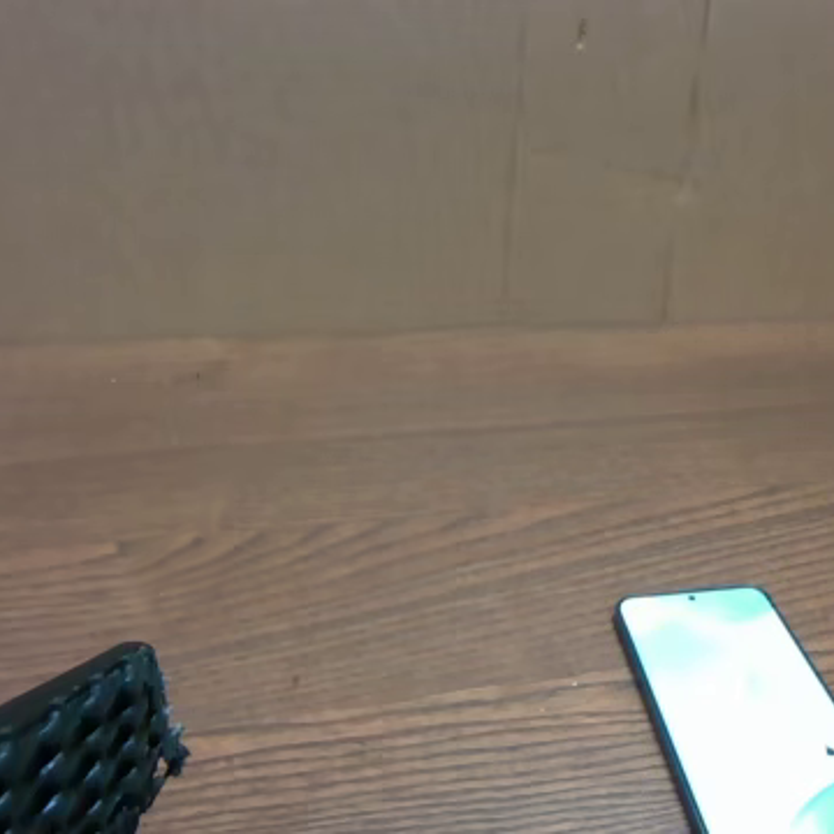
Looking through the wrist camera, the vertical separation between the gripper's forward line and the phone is 6.5 inches down.
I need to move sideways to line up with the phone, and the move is 3.6 inches to the right.
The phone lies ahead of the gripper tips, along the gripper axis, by 4.8 inches.
